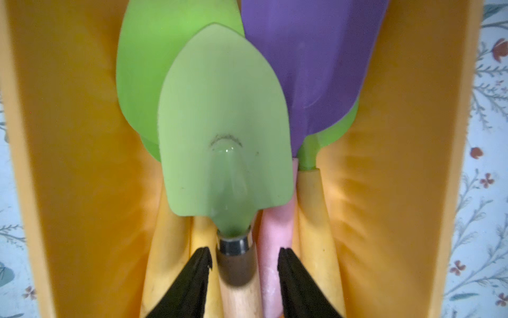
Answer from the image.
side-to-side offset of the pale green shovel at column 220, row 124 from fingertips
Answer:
Left 1.3 centimeters
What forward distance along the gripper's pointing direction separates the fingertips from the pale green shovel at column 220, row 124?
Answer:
1.7 centimeters
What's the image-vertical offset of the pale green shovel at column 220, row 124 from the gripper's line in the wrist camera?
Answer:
Up 6.3 centimeters
